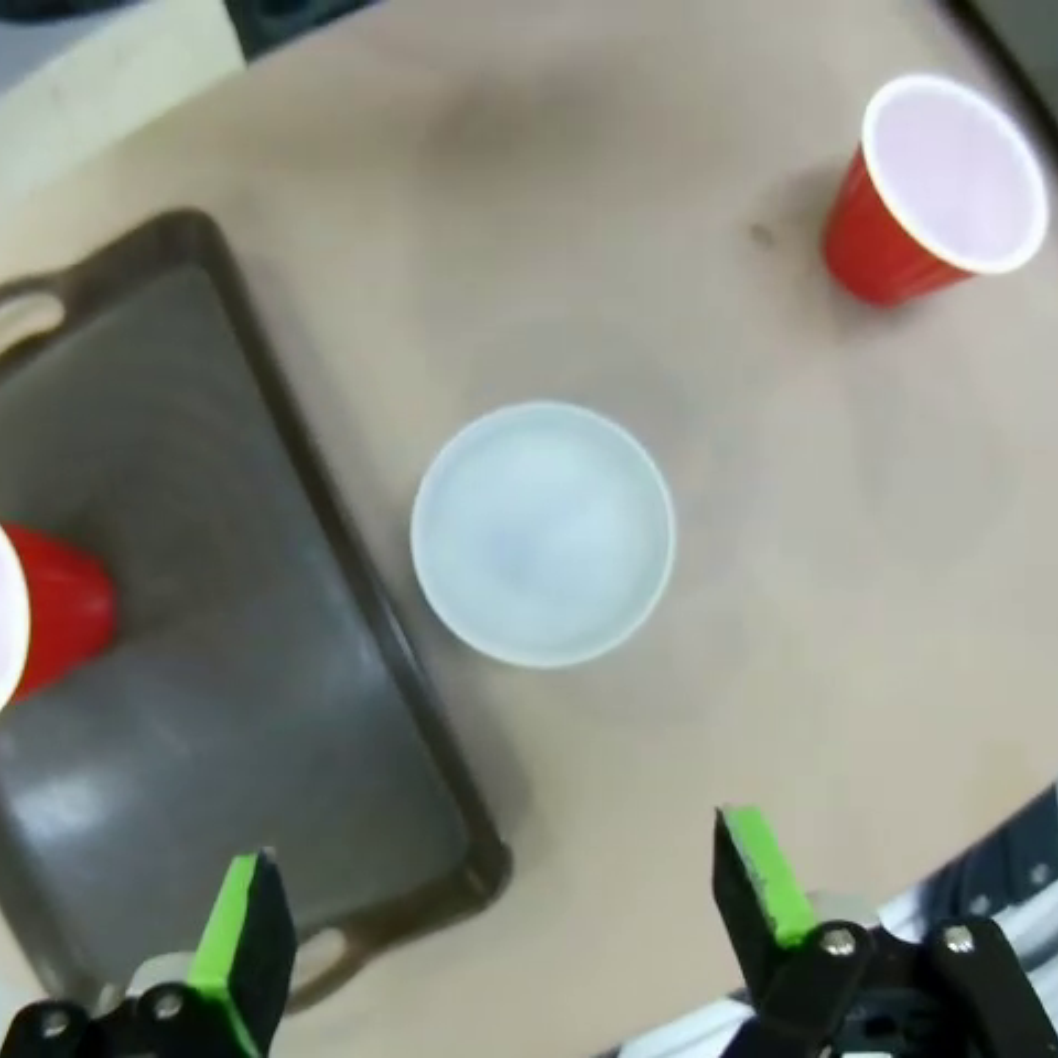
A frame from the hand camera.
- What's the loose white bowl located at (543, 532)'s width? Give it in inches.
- 4.5 inches
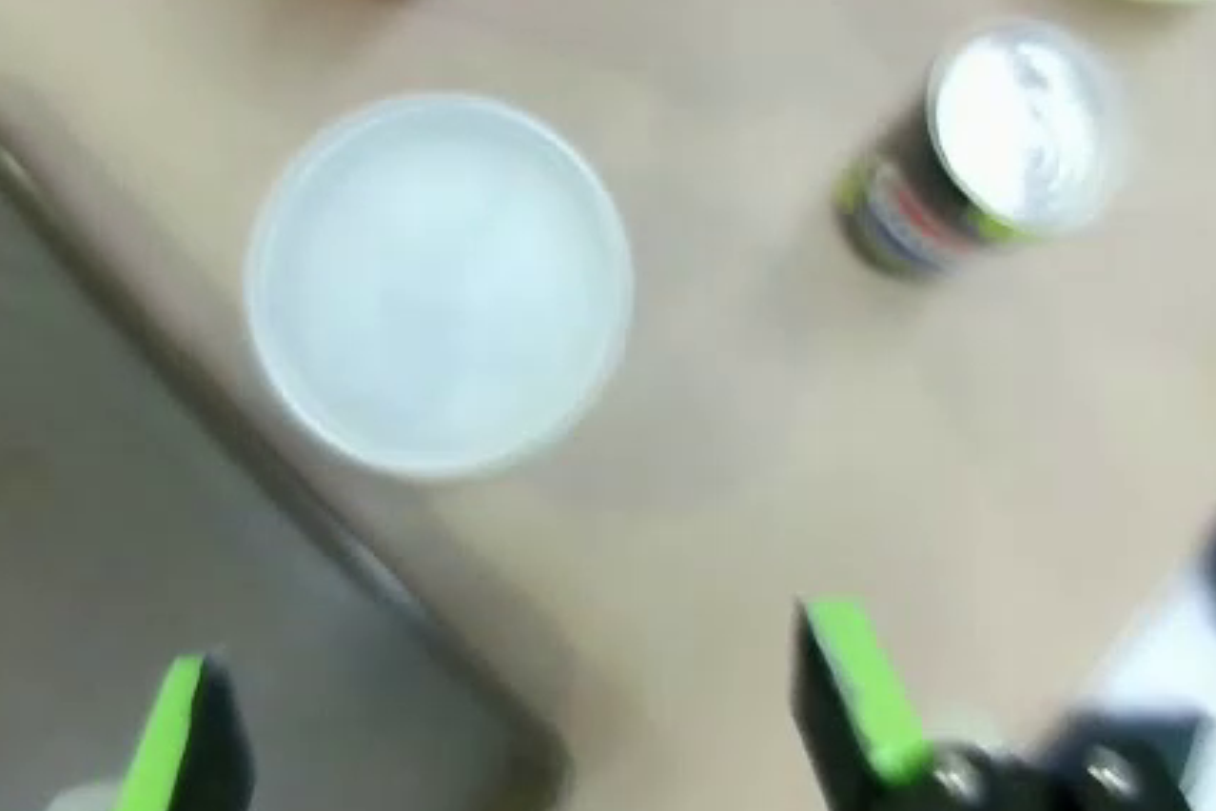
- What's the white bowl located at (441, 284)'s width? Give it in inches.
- 4.5 inches
